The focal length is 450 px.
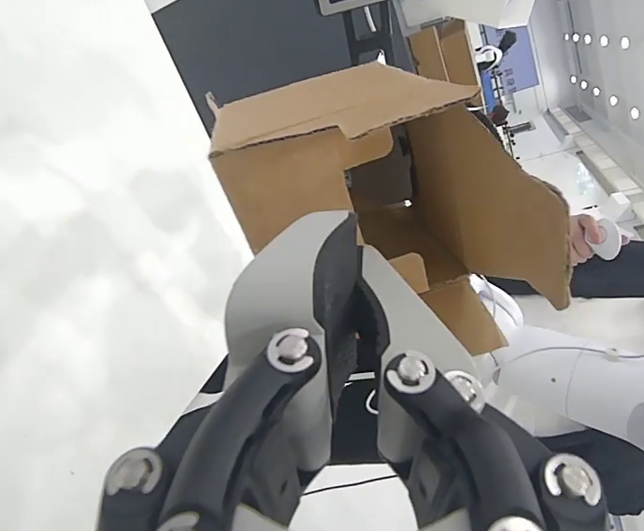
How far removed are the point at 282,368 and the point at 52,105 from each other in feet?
1.541

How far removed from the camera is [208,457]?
0.073m

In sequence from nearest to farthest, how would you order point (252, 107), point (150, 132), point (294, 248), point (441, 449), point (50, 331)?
point (441, 449)
point (294, 248)
point (252, 107)
point (50, 331)
point (150, 132)

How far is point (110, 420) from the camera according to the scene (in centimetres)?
43.2

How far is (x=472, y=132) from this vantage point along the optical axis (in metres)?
0.134

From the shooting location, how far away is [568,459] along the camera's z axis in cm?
7.3

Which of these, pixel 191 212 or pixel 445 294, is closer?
pixel 445 294

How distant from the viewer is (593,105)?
6.670 m

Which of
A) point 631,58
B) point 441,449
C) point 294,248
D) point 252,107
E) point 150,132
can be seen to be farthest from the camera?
point 631,58

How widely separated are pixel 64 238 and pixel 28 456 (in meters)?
0.188

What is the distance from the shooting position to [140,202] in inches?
20.34

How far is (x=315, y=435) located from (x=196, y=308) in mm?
492

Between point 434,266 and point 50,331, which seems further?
point 50,331

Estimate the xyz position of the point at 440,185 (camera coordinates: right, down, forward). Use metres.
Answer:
(0.048, -0.032, 0.176)

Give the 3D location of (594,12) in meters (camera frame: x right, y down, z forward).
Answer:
(4.177, -3.886, 6.325)

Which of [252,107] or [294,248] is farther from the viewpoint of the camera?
[252,107]

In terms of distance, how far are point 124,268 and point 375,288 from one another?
42.6cm

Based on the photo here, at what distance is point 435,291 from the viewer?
18.2 cm

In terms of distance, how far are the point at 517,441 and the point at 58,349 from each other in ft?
1.378

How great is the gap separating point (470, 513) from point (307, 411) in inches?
1.39

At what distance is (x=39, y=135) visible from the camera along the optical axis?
16.64 inches

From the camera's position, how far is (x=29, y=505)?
0.353m

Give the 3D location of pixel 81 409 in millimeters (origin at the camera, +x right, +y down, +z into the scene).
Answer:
(-214, 128, 408)
